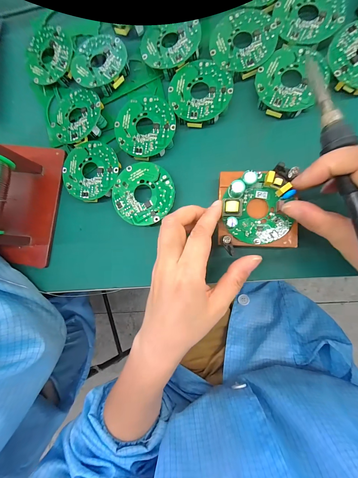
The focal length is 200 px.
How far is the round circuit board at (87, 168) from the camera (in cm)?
22.9
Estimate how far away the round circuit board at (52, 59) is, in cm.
24.0
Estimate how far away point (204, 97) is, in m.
0.21
